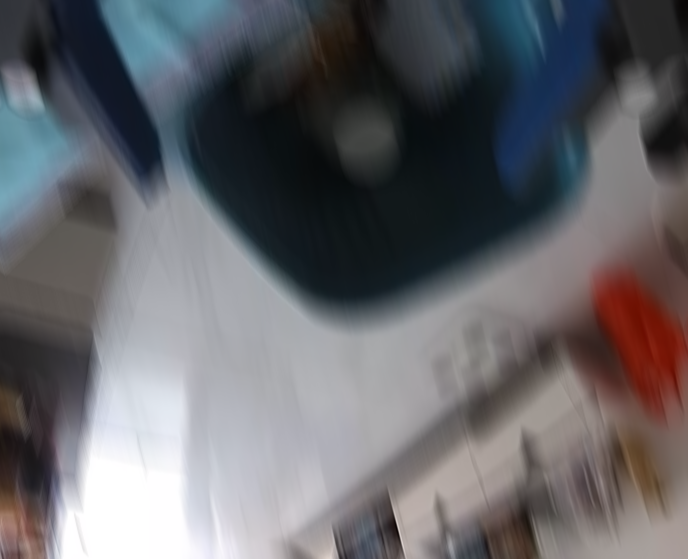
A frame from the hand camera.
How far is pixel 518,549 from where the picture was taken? Estimated at 1.44 m.
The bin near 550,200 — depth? It's 0.27 m away.
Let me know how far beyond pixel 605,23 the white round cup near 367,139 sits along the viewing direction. by 0.29 m
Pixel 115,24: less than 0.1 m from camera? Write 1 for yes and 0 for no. 0
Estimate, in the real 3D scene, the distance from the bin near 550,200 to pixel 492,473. About 1.44 m, straight-line.
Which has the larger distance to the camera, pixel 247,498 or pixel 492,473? Pixel 247,498 is further away.
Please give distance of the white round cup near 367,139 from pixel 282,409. Approximately 1.28 m.
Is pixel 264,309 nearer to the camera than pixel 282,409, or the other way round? Pixel 264,309 is the nearer one.
